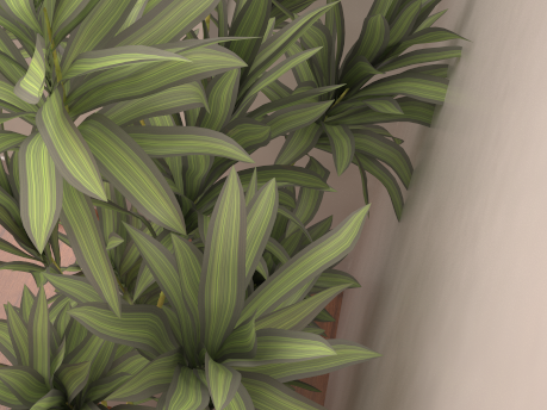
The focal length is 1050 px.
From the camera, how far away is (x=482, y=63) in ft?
6.48

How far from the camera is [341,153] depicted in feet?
7.61

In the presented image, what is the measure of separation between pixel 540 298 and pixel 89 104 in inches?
30.4

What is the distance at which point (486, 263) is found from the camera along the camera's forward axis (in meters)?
1.45

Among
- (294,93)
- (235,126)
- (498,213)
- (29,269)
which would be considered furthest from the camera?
(294,93)

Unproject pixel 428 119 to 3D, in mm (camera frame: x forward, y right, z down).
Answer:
(2504, 360, -197)

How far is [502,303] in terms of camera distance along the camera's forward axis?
1.29 metres

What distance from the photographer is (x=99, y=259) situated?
154 cm

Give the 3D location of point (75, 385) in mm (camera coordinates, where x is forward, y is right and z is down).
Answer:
(1802, -345, 315)

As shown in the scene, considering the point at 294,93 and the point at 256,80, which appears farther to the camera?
the point at 294,93

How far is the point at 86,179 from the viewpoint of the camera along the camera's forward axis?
1340 millimetres

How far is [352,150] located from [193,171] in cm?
42

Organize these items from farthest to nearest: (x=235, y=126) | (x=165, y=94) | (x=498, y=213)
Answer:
(x=235, y=126) > (x=165, y=94) > (x=498, y=213)

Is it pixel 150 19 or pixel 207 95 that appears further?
pixel 207 95

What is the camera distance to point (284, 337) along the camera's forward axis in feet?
4.99

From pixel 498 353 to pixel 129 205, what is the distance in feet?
8.56

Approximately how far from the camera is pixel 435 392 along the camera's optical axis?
1555mm

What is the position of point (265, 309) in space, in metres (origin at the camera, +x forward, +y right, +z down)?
(1.67, -0.01, 0.17)

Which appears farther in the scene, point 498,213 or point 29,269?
point 29,269

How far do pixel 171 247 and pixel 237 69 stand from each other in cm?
38

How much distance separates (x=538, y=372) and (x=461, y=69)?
1255 mm

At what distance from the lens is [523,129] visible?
4.76 feet

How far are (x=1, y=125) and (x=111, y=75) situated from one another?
0.42 m
